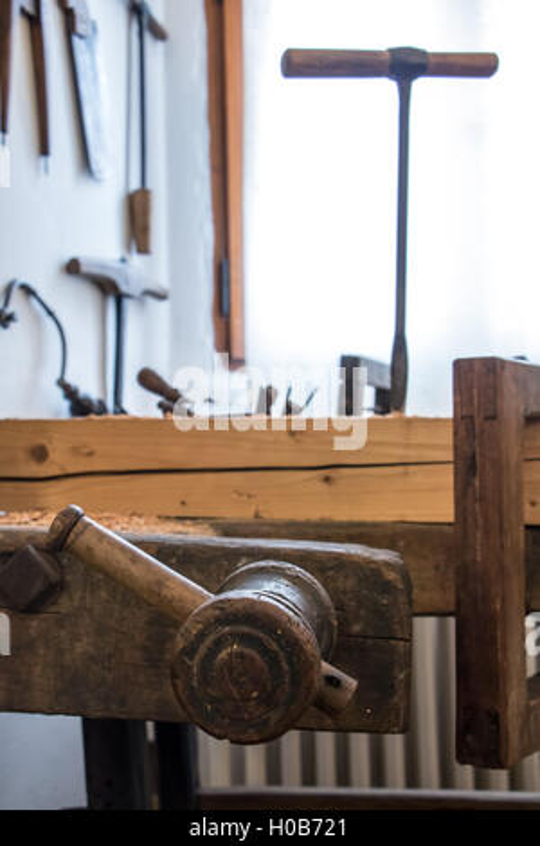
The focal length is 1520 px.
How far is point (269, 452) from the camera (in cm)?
192.1
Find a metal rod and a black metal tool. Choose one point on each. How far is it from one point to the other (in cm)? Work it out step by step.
Metal rod: at (402, 252), depth ≈ 218.7 cm
Black metal tool: at (402, 76), depth ≈ 223.5 cm
Offset in the image plane ≈ 26.6 cm
Depth offset = 223.5 - 218.7 = 4.8 cm
Distance = √(offset in the image plane² + depth offset²) = √(26.6² + 4.8²) = 27.0 cm
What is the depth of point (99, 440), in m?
1.967
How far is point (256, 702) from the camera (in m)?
1.384
